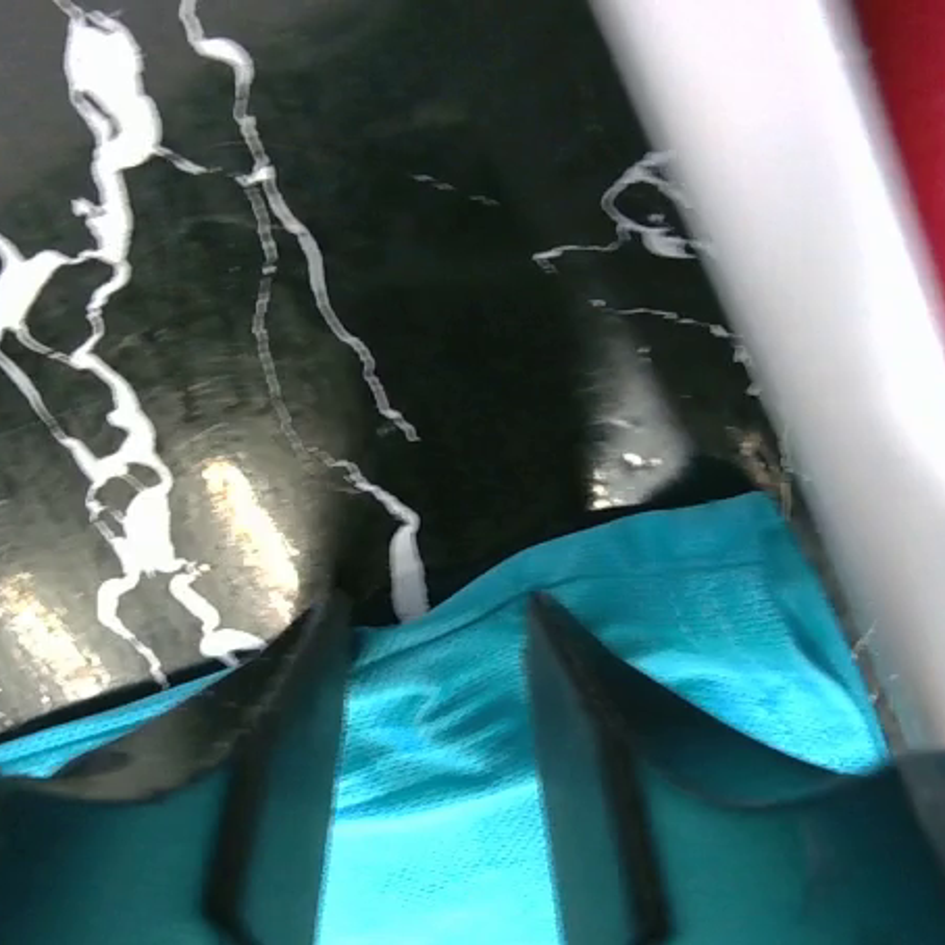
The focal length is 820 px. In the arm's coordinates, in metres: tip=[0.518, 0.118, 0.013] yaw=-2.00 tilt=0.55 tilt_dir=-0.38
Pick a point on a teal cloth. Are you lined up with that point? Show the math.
Teal cloth: pixel (438, 906)
Going straight down, the gripper lands at: (434, 609)
Error right in the picture ≈ 0.000 m
Error up in the picture ≈ -0.075 m
Picture right, in the arm's axes = (cos(yaw), sin(yaw)) = (cos(-2.00), sin(-2.00)) = (-0.416, -0.909)
Picture up, in the arm's axes = (-sin(yaw), cos(yaw)) = (0.909, -0.416)
Move = error right · picture right + error up · picture up = 0.000 · (-0.416, -0.909) + (-0.075) · (0.909, -0.416) = (-0.068, 0.031) m
Goal = tip + move = (0.518, 0.118) + (-0.068, 0.031) = (0.450, 0.149) m
Distance to move = √((-0.068)² + 0.031²) = 0.075 m
Lined up (within 0.02 m)? 0.075 ≥ 0.02, so no
